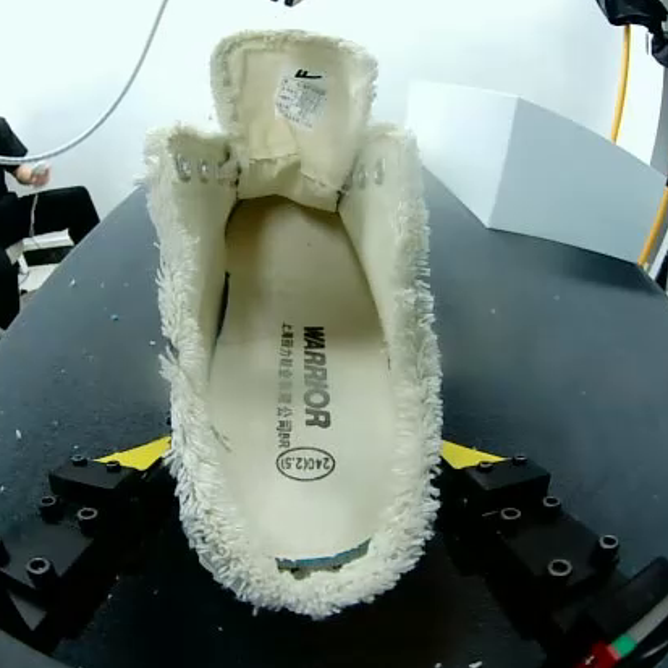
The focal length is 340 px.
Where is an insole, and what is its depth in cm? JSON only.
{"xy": [327, 471], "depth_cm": 9.3}
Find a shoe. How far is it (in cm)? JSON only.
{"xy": [303, 363], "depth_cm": 12.6}
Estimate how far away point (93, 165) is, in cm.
137.5
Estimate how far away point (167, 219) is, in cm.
9.0
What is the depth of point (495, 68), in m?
1.012
